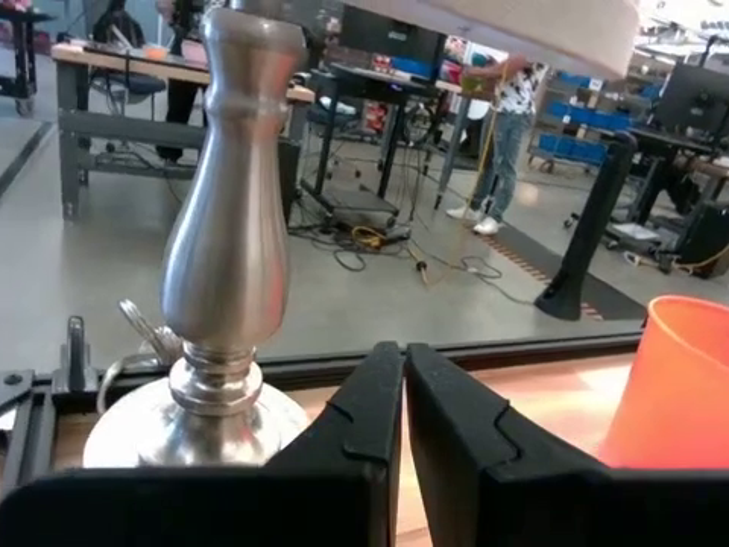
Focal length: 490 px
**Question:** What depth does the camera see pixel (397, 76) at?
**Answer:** 299 centimetres

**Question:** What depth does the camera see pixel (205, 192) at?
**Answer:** 20 centimetres

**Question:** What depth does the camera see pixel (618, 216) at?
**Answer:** 440 centimetres

